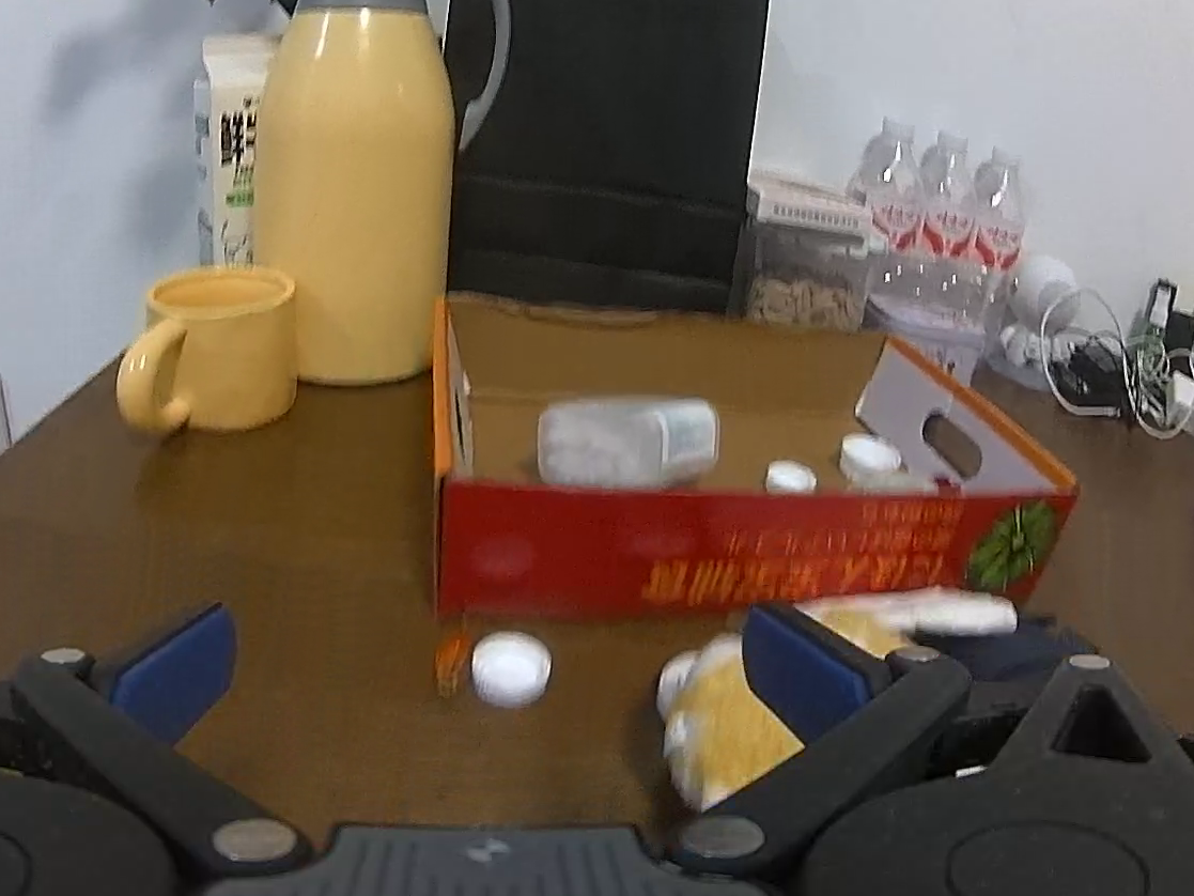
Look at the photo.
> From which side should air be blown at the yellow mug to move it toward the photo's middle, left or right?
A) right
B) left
B)
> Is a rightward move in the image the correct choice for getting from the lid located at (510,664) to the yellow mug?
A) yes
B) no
B)
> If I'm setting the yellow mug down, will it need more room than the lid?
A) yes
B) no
A)
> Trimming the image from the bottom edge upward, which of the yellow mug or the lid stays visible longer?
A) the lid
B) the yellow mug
B)
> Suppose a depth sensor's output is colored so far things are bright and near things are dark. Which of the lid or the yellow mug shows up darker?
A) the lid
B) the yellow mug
A)
